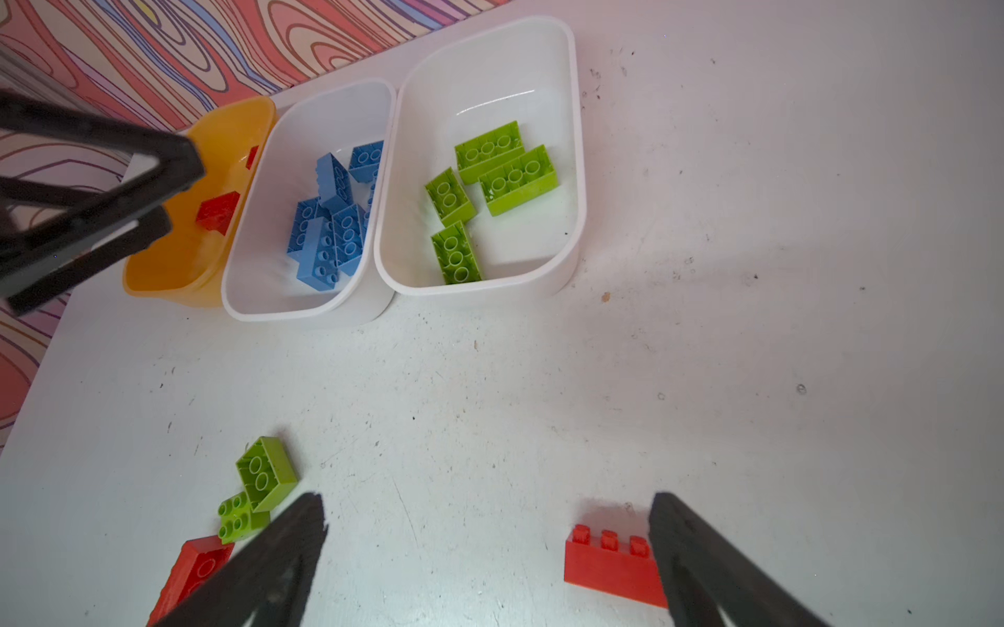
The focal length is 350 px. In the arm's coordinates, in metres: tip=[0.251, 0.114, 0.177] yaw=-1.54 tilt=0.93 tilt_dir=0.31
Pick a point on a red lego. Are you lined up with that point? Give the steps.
Red lego: pixel (604, 567)
Going straight down, the gripper lands at: (563, 489)
Gap right in the image ≈ 0.023 m
Gap up in the image ≈ -0.035 m
Image right, in the arm's axes = (cos(yaw), sin(yaw)) = (cos(-1.54), sin(-1.54)) = (0.031, -1.000)
Image up, in the arm's axes = (-sin(yaw), cos(yaw)) = (1.000, 0.031)
Move = gap right × image right + gap up × image up = 0.023 × (0.031, -1.000) + (-0.035) × (1.000, 0.031) = (-0.034, -0.024) m
Goal = tip + move = (0.251, 0.114) + (-0.034, -0.024) = (0.217, 0.090) m
Distance to move = √((-0.034)² + (-0.024)²) = 0.042 m
Lined up (within 0.02 m)? 0.042 ≥ 0.02, so no
